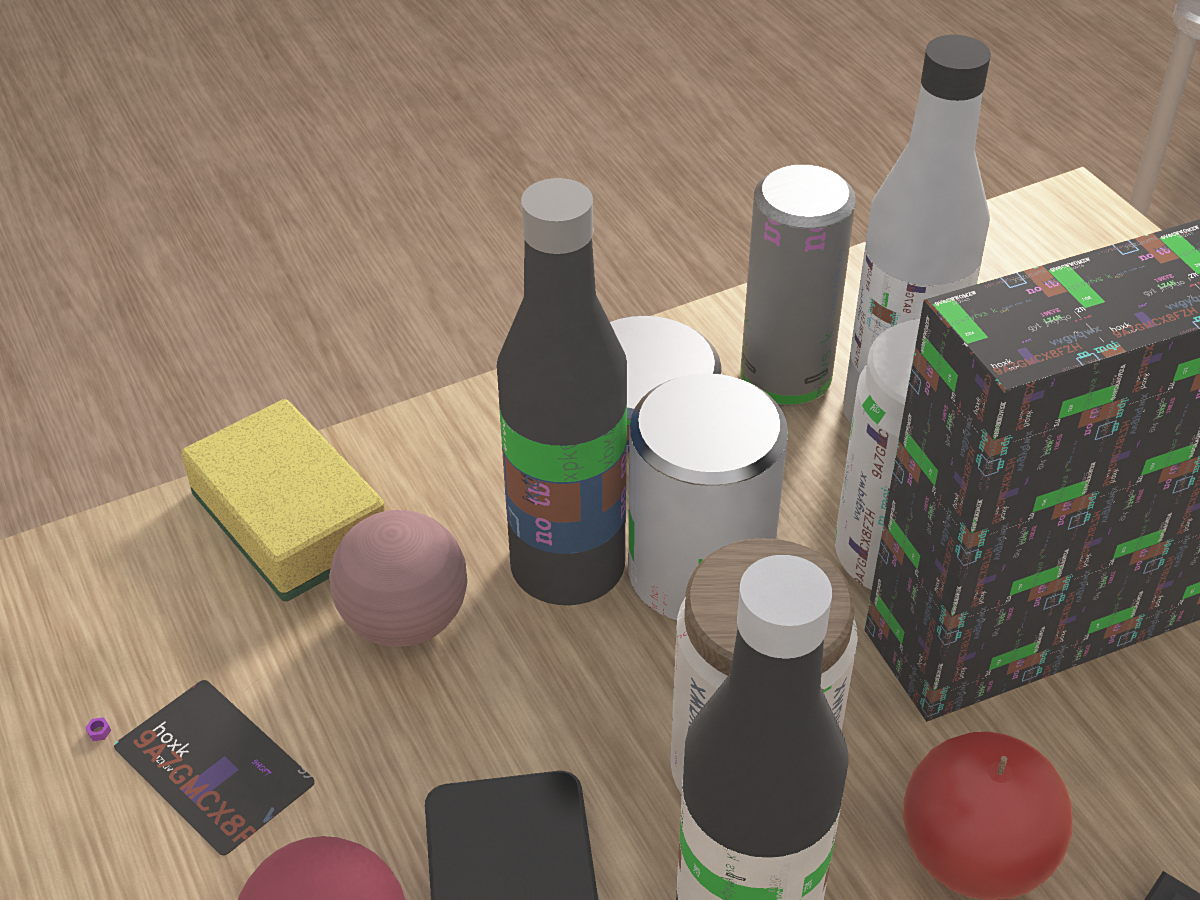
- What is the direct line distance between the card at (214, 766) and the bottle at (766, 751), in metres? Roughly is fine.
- ~0.31 m
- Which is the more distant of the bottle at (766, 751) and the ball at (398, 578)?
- the ball
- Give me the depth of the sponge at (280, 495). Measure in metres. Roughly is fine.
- ~0.82 m
